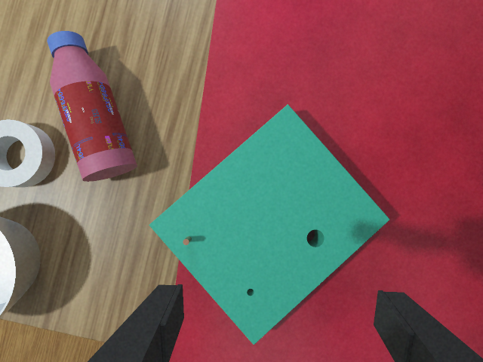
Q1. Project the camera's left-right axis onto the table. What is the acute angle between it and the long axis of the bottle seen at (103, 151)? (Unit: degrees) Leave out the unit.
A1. 70

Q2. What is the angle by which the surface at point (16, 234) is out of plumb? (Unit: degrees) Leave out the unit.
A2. 14

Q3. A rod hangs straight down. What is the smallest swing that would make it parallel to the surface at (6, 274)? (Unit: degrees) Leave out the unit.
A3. 90

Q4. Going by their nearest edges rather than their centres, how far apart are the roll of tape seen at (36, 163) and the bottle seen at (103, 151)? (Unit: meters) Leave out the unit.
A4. 0.03

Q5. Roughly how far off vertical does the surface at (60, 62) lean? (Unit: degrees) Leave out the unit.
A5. 66

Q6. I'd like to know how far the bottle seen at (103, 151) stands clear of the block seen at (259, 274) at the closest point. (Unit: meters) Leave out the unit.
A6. 0.05

